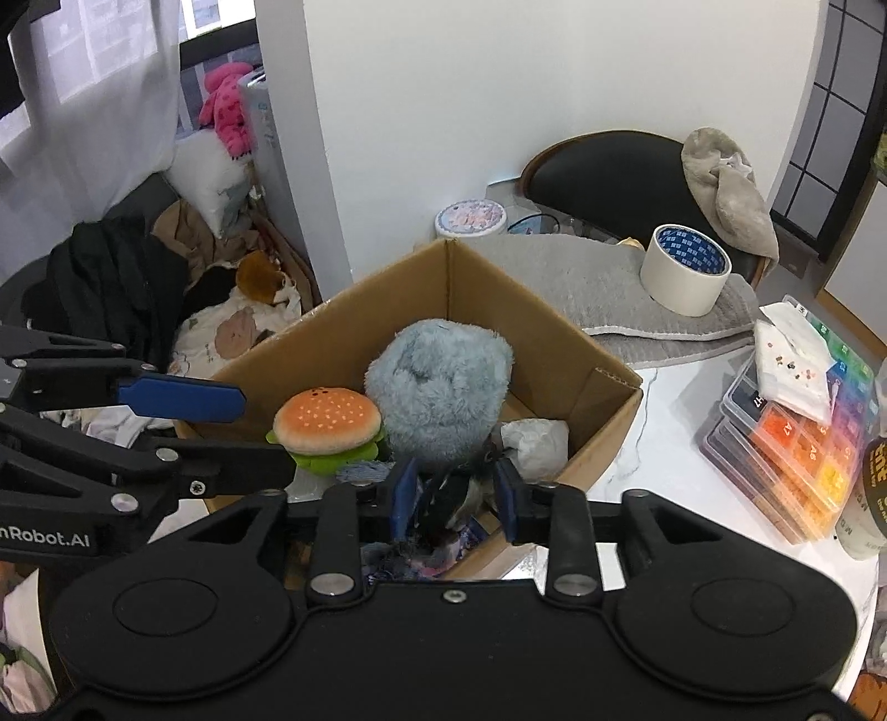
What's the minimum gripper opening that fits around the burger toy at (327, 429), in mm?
58 mm
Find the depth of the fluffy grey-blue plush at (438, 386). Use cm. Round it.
22 cm
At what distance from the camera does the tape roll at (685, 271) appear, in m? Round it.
0.32 m
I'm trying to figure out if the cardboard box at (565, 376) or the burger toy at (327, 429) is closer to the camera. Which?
the burger toy
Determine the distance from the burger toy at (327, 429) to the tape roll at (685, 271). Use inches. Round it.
12 in
